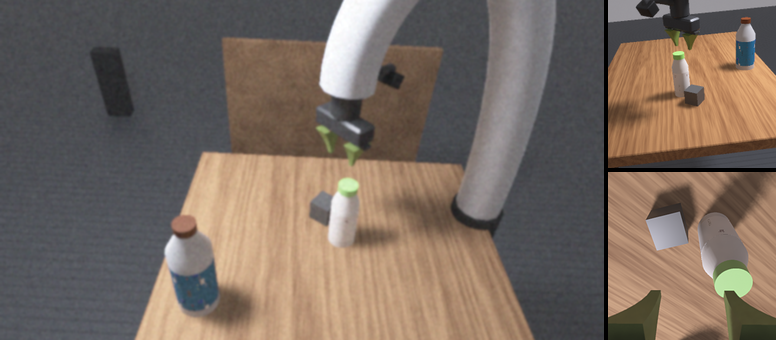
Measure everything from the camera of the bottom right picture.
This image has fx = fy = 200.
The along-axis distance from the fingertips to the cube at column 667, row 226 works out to 10.6 centimeters.
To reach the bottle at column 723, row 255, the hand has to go right.
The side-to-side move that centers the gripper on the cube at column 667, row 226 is 2.7 centimeters to the left.
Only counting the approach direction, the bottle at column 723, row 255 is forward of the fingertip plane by 4.7 centimeters.
